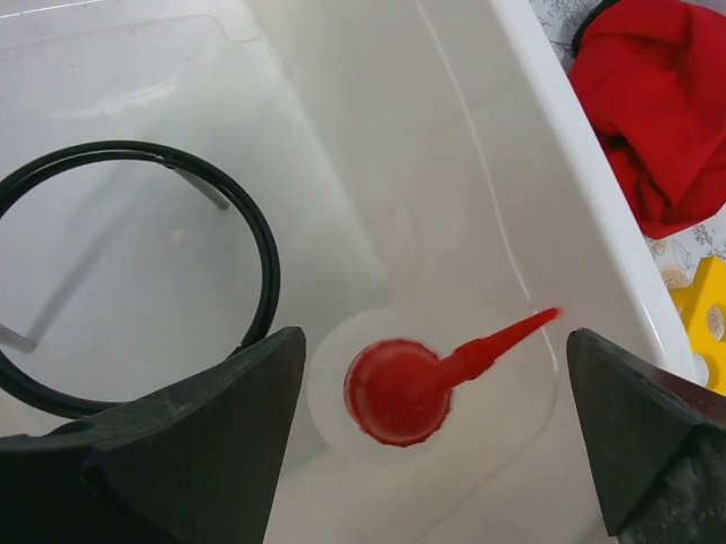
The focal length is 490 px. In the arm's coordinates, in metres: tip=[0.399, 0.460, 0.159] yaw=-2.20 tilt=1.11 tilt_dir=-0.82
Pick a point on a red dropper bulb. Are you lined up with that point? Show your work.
Red dropper bulb: pixel (402, 382)
Spot straight below the gripper: (421, 341)
Error right in the image ≈ -0.008 m
Error up in the image ≈ -0.013 m
Image right, in the arm's axes = (cos(yaw), sin(yaw)) = (cos(-2.20), sin(-2.20)) = (-0.589, -0.808)
Image up, in the arm's axes = (-sin(yaw), cos(yaw)) = (0.808, -0.589)
Move = error right · image right + error up · image up = -0.008 · (-0.589, -0.808) + (-0.013) · (0.808, -0.589) = (-0.006, 0.014) m
Goal = tip + move = (0.399, 0.460) + (-0.006, 0.014) = (0.393, 0.474) m
Length of the move = √((-0.006)² + 0.014²) = 0.015 m
Lined up (within 0.02 m)? 0.015 < 0.02, so yes
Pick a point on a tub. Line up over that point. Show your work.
Tub: pixel (385, 112)
Spot straight below the gripper: (421, 341)
Error right in the image ≈ -0.004 m
Error up in the image ≈ 0.104 m
Image right, in the arm's axes = (cos(yaw), sin(yaw)) = (cos(-2.20), sin(-2.20)) = (-0.589, -0.808)
Image up, in the arm's axes = (-sin(yaw), cos(yaw)) = (0.808, -0.589)
Move = error right · image right + error up · image up = -0.004 · (-0.589, -0.808) + 0.104 · (0.808, -0.589) = (0.086, -0.058) m
Goal = tip + move = (0.399, 0.460) + (0.086, -0.058) = (0.485, 0.402) m
Length of the move = √(0.086² + (-0.058)²) = 0.104 m
Already lined up (within 0.02 m)? 0.104 ≥ 0.02, so no
